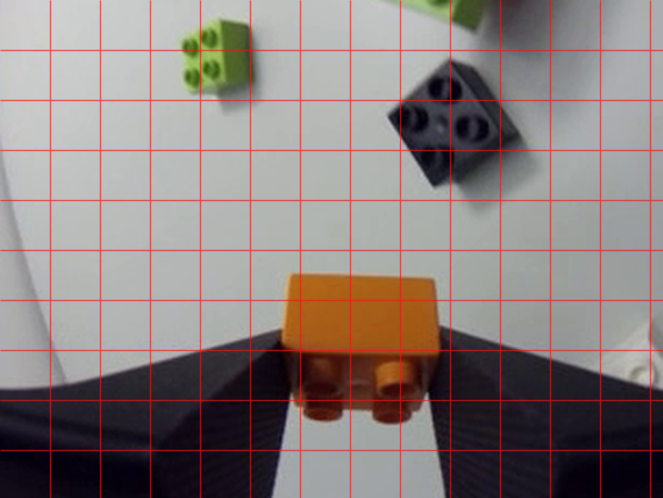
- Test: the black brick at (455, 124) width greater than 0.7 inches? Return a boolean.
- True
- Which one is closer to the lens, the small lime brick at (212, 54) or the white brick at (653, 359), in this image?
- The white brick.
